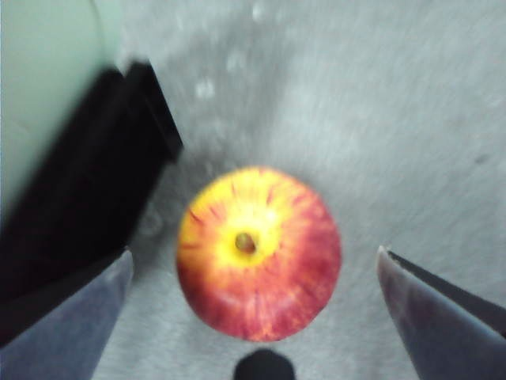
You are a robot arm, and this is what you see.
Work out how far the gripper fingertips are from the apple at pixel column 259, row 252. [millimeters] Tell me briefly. 3 millimeters away.
